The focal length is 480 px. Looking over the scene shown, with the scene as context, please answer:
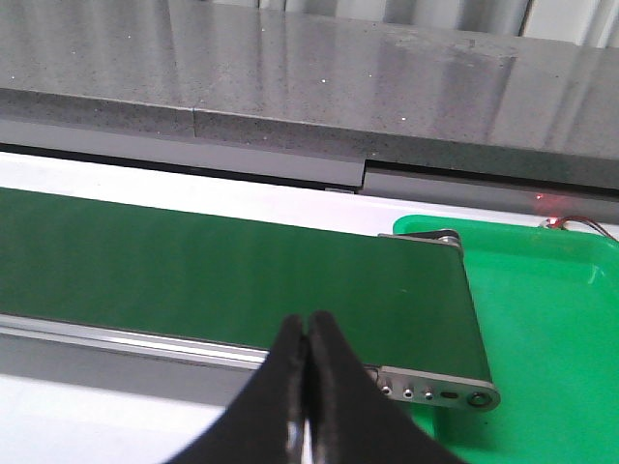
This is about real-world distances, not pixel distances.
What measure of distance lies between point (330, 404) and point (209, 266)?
0.331m

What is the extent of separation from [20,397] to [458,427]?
0.332 metres

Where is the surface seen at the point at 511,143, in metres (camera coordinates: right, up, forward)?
(0.252, 0.095, 0.589)

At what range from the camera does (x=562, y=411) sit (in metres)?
0.385

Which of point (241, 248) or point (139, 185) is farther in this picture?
point (139, 185)

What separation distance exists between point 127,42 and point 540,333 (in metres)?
0.744

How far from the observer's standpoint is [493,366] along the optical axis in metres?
0.417

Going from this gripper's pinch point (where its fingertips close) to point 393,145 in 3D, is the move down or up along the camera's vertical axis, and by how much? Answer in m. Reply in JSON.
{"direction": "up", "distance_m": 0.126}

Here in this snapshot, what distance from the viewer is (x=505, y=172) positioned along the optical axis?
0.598m

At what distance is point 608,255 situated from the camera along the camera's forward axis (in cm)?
52.9

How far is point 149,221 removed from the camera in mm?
440

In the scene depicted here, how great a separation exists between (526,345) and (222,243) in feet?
0.959

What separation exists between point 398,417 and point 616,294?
0.541m

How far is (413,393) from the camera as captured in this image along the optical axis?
322 millimetres

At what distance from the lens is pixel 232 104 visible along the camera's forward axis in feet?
2.026

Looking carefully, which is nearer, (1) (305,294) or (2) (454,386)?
(2) (454,386)

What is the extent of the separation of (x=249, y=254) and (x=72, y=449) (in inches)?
7.42

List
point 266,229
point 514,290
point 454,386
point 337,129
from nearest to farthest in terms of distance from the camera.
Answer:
point 454,386 → point 266,229 → point 514,290 → point 337,129

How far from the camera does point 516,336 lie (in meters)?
0.449

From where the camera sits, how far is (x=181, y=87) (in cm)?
65.4

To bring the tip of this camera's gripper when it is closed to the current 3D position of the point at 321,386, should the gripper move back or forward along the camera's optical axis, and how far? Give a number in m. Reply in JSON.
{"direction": "back", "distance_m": 0.035}

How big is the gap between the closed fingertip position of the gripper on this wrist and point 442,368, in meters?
0.237

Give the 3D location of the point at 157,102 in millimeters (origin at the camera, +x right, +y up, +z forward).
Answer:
(-188, 149, 605)

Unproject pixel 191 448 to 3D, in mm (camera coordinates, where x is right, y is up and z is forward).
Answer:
(-15, -30, 64)

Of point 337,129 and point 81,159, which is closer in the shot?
point 337,129

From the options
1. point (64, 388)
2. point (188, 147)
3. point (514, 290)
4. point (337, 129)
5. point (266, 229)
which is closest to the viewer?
point (64, 388)

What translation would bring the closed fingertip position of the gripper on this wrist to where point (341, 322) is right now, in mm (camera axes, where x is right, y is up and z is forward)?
(24, -44, 239)
